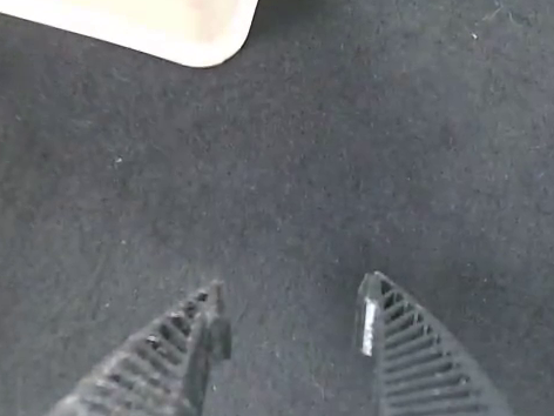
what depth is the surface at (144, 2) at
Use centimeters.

About 20.1 cm.

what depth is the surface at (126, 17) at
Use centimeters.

About 20.1 cm.

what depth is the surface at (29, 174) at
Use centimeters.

About 19.3 cm.

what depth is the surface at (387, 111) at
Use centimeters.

About 20.0 cm.

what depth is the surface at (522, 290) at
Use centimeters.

About 19.0 cm.

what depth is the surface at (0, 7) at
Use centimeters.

About 20.3 cm.

